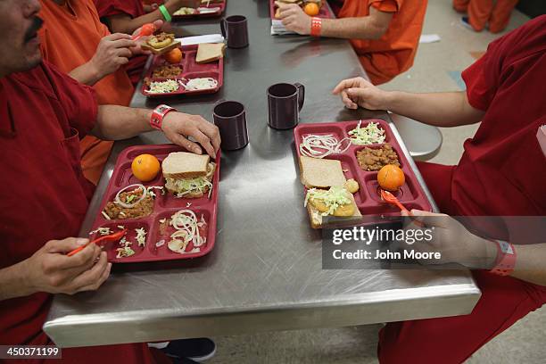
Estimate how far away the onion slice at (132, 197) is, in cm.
110.8
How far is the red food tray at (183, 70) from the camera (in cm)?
172.6
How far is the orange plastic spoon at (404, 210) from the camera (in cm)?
104.4
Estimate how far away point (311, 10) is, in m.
2.10
